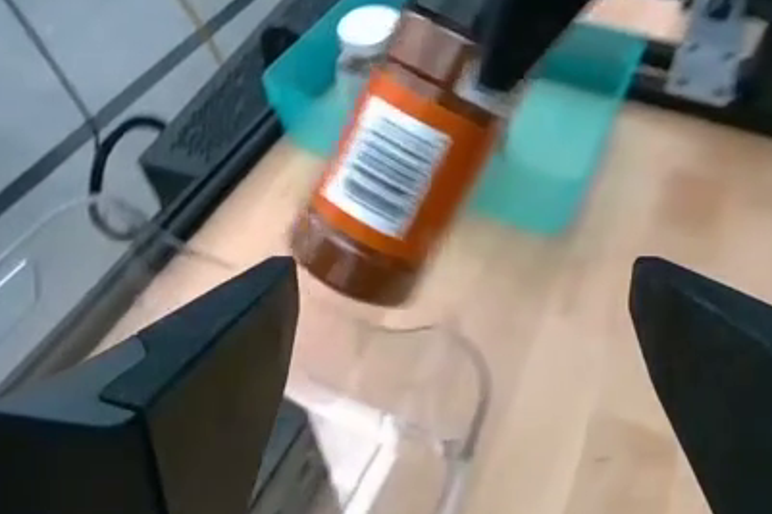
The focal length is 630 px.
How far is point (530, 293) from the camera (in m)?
0.417
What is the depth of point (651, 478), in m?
0.336
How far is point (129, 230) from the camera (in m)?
0.385
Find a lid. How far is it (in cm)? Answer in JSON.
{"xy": [368, 24], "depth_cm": 44.2}
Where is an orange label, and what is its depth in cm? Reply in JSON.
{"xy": [414, 149], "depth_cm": 17.0}
